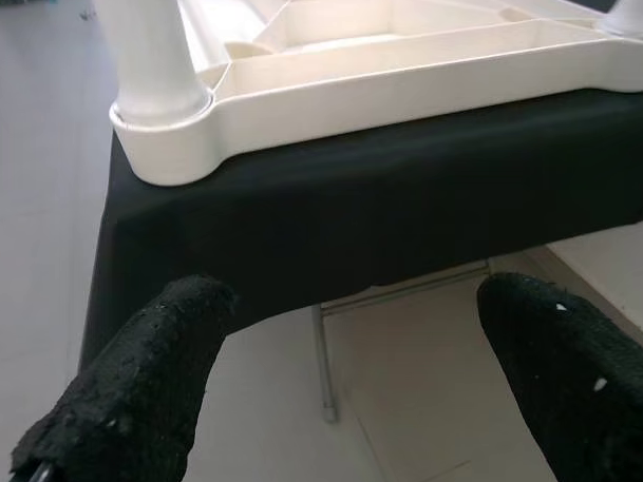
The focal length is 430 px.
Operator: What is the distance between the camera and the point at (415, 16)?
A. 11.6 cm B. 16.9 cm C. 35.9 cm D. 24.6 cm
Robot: C
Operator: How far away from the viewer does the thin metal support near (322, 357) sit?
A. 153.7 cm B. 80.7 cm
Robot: B
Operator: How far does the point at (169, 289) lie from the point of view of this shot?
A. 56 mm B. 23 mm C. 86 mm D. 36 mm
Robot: C
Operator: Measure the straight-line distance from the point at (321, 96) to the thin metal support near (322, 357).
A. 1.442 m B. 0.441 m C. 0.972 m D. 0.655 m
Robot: D
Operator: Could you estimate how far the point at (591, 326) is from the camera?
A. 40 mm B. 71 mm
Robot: B
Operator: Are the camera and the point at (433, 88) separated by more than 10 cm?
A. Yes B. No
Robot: A
